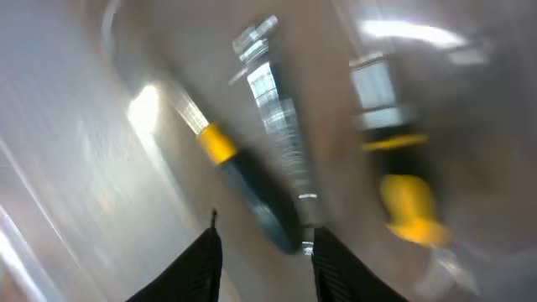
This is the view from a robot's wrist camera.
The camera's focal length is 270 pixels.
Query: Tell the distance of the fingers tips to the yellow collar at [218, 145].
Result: About 100mm.
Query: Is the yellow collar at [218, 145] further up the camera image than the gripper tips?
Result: Yes.
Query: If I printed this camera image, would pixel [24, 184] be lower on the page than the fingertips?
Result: No.
